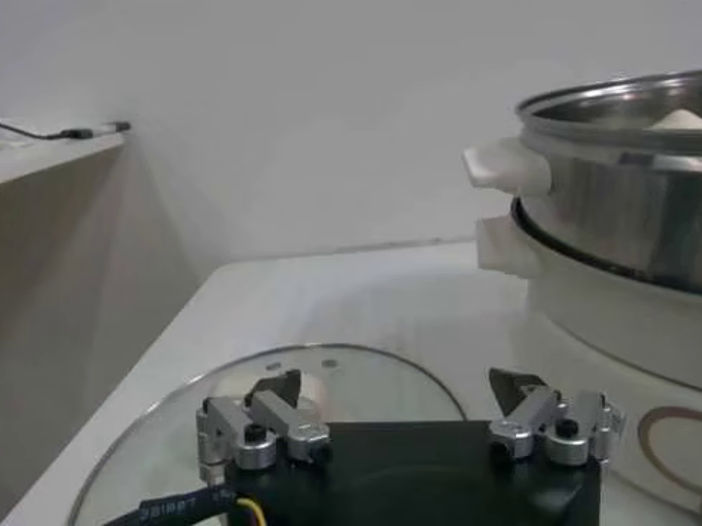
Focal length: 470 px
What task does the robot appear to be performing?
The robot appears to be handling a glass lid beside a cooking appliance.

Report the depth value at the spot at (x=521, y=362). Give it in centimeters.
40.7 centimeters

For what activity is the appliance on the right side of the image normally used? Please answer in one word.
Cooking

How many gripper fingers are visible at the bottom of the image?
Two fingers

Calculate the distance from the spot at (x=279, y=269) to the lid at (x=153, y=455). Give it in centimeters.
33.7 centimeters

Of the spot at (x=656, y=242) and the spot at (x=13, y=333), which sits deeper in the scene?
the spot at (x=13, y=333)

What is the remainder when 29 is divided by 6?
The remainder is 5.

closer to camera: the lid at (x=153, y=455) or the spot at (x=49, y=179)?
the lid at (x=153, y=455)

